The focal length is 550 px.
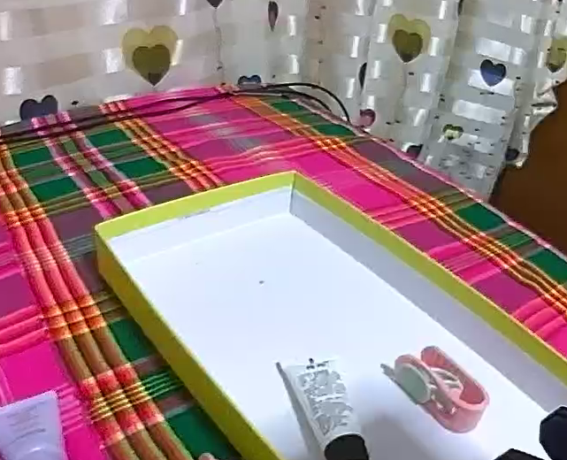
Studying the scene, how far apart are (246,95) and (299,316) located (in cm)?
40.4

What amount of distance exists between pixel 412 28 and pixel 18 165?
0.608 meters

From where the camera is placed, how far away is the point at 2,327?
27.9 centimetres

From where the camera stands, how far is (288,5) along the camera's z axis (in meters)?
0.729

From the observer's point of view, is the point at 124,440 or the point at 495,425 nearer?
the point at 124,440

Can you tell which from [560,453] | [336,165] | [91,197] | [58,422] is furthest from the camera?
[336,165]

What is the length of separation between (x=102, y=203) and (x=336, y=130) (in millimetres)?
269

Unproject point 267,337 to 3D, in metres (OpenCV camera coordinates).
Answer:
(-0.009, 0.057, 0.286)

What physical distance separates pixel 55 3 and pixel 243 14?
247 mm

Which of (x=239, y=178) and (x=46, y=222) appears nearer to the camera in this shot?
(x=46, y=222)

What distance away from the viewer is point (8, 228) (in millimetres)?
366

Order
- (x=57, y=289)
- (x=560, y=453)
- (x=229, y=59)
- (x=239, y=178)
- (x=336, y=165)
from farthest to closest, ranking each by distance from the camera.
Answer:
(x=229, y=59) → (x=336, y=165) → (x=239, y=178) → (x=57, y=289) → (x=560, y=453)

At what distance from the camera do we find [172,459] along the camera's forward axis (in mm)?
218

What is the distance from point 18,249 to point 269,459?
0.243m

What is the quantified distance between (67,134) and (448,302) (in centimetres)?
40.2

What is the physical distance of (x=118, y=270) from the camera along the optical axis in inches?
11.21

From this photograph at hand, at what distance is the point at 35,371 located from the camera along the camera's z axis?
25.4cm

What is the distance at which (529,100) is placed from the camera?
0.932m

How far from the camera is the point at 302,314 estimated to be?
306mm

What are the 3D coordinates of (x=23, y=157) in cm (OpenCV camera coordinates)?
(-24.2, -7.6, 47.1)

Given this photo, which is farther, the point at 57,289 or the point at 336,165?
the point at 336,165

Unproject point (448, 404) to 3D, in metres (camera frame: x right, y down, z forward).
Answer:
(0.078, 0.080, 0.238)

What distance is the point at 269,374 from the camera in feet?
0.865
